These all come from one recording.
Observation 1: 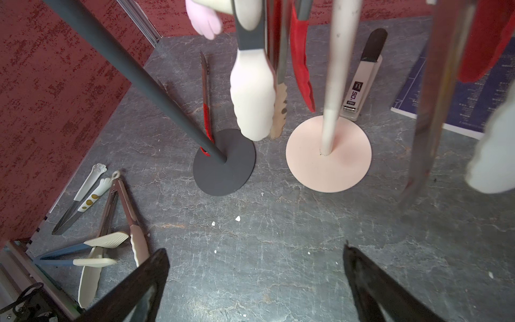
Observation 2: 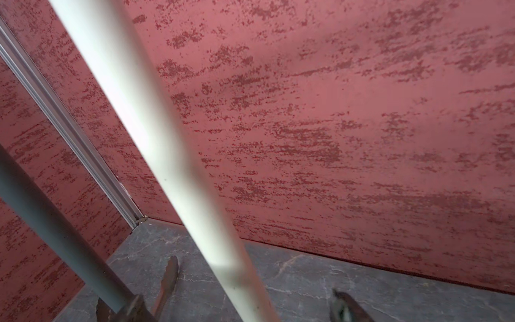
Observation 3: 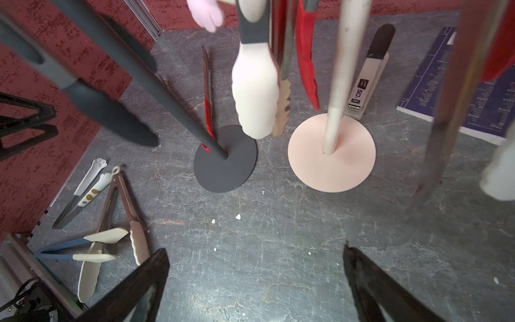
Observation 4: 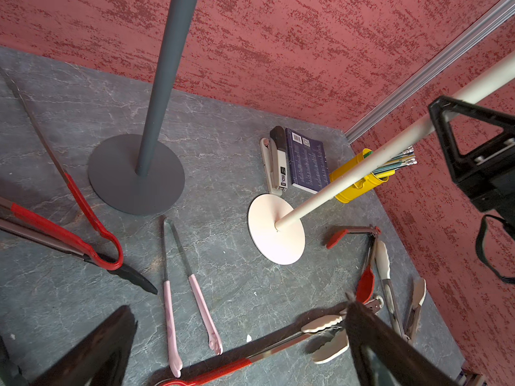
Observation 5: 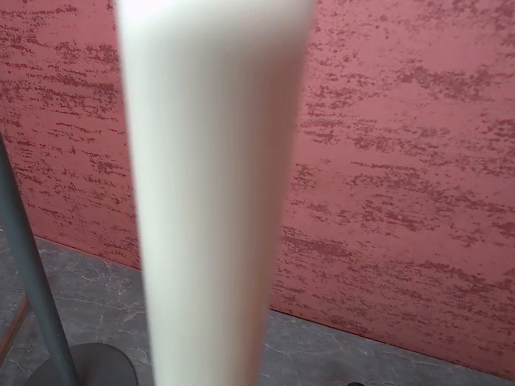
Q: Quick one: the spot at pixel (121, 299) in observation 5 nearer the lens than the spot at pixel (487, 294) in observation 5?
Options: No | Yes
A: No
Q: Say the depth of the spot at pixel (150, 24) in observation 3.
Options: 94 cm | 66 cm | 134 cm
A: 66 cm
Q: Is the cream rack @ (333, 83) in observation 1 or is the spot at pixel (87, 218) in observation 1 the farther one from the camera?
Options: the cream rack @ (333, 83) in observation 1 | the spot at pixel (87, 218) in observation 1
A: the spot at pixel (87, 218) in observation 1
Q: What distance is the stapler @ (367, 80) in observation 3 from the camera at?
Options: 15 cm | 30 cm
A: 30 cm
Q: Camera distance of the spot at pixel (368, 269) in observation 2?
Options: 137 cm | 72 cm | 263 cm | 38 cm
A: 38 cm
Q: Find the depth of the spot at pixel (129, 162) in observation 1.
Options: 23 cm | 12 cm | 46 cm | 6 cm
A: 46 cm
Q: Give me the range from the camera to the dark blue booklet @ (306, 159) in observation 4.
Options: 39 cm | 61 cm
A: 61 cm
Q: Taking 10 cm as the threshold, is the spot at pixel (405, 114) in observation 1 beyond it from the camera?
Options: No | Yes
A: Yes
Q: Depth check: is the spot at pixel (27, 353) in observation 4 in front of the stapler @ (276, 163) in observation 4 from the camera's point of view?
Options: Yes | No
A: Yes
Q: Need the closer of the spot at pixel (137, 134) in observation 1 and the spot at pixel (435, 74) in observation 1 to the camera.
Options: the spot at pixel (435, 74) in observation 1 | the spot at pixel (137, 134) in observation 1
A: the spot at pixel (435, 74) in observation 1
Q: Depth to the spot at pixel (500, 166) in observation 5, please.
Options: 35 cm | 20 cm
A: 35 cm
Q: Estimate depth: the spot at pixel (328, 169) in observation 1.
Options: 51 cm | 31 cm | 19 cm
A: 31 cm
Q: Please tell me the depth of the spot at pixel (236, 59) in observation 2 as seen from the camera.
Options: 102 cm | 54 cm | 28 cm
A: 28 cm
